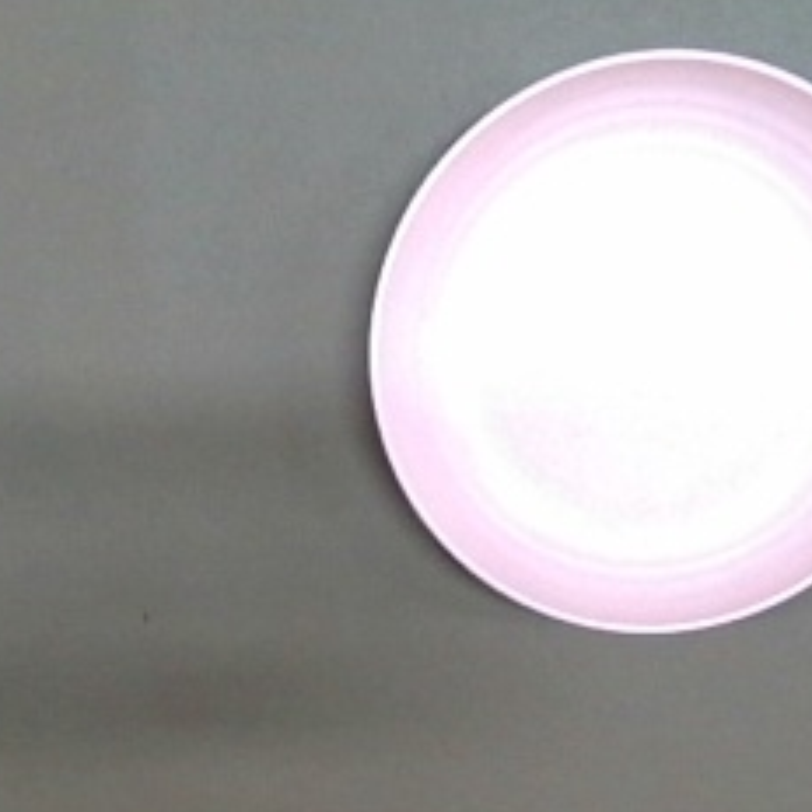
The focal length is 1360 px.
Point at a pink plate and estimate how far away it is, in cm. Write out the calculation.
Location: (663, 323)
Endpoints: (661, 54), (661, 628)
Span in the image = 628 − 54 = 574 px
Physical span ≈ 19.6 cm
Distance = focal length × physical span ÷ span in the image = 1360 × 19.6 ÷ 574 = 46.4 cm
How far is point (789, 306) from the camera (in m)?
0.470
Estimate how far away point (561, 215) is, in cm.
46.7
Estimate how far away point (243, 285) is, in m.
0.492
